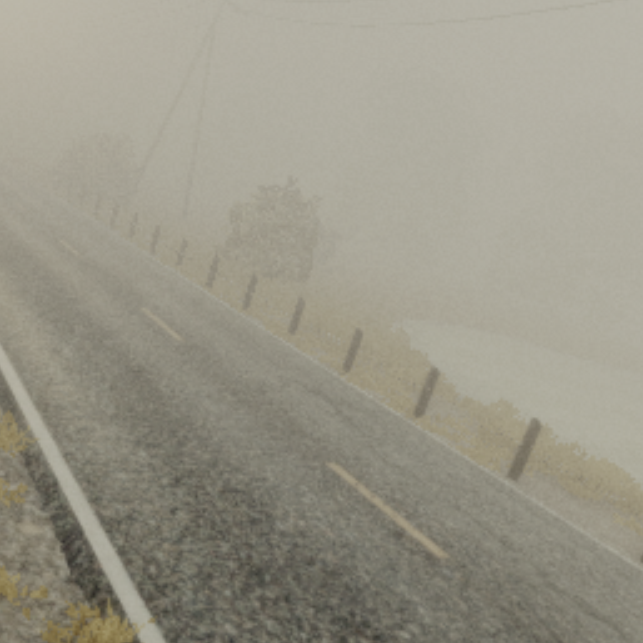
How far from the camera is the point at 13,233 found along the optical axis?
67.2 feet

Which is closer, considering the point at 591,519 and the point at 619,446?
the point at 591,519

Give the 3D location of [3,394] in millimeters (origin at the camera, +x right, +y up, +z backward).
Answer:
(-3761, -868, -8962)

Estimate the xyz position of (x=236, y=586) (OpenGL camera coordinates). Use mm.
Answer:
(-682, -2121, -6114)

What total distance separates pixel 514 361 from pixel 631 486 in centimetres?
2031

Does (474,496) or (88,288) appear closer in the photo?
(474,496)

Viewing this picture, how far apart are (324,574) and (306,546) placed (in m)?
0.48

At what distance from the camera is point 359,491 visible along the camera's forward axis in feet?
30.3

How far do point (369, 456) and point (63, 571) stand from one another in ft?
18.7

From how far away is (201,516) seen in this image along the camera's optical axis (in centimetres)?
718

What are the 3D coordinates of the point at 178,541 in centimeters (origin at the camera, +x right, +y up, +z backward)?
(-123, -190, -656)

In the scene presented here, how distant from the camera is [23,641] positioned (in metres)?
4.80

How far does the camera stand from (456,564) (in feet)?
26.3

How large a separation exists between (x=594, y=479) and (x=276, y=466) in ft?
22.5

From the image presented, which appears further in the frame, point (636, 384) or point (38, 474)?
point (636, 384)

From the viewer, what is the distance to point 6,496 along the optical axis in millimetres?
6502

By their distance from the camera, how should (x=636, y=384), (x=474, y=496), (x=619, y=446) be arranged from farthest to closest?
(x=636, y=384)
(x=619, y=446)
(x=474, y=496)

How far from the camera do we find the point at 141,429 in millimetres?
8980

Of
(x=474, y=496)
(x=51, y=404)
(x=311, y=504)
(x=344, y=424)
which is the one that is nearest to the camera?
(x=311, y=504)
